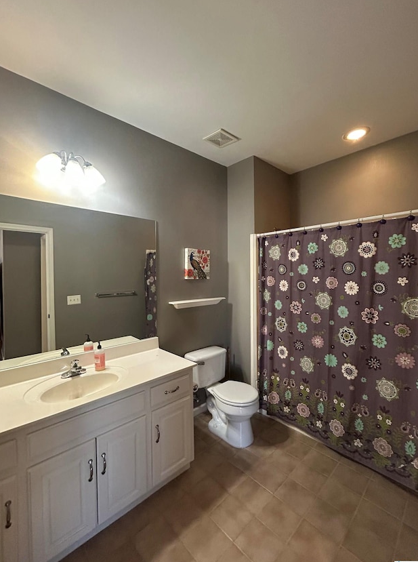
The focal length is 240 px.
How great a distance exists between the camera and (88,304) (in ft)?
5.58

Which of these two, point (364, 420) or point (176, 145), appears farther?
point (176, 145)

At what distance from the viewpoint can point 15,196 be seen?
55.9 inches

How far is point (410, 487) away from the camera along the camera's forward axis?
1558mm

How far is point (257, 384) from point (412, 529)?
4.25 ft

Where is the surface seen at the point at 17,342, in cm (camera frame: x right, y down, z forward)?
(-112, 36, 142)

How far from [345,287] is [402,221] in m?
0.55

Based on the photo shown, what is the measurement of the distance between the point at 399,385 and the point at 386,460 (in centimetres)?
54

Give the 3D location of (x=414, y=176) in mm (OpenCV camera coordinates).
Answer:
(1696, -859, 2024)

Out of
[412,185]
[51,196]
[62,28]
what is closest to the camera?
[62,28]

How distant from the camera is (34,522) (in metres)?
1.06

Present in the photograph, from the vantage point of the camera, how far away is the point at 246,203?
247cm

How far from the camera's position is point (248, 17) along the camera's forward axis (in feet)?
3.69

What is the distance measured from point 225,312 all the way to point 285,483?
1.48 metres

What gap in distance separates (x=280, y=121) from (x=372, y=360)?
6.14 ft

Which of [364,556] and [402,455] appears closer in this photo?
[364,556]

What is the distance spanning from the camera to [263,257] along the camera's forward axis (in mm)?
2359

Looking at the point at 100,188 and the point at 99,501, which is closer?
the point at 99,501

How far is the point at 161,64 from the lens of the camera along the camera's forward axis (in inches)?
53.8

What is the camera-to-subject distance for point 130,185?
1.92 m

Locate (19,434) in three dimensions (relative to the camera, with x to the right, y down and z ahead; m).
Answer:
(-0.79, 0.64, 1.01)

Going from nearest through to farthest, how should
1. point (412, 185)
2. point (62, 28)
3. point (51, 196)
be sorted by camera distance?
point (62, 28), point (51, 196), point (412, 185)

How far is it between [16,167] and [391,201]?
2.82 m
